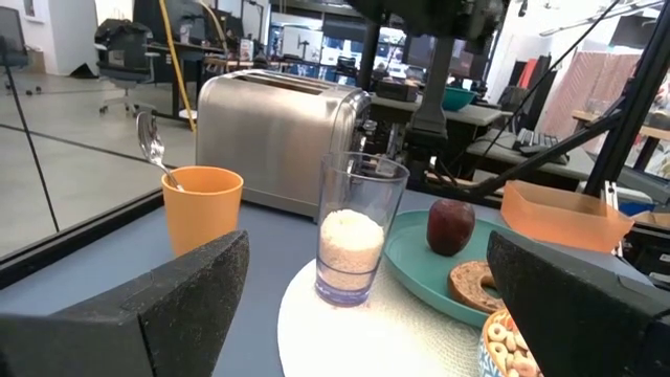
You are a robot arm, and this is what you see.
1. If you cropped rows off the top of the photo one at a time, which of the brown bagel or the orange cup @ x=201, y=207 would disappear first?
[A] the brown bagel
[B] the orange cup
B
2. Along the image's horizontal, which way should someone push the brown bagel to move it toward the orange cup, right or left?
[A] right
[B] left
B
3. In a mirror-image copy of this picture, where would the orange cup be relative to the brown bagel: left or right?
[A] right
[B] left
A
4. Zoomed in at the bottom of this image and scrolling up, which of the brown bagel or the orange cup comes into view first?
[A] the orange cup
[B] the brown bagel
B
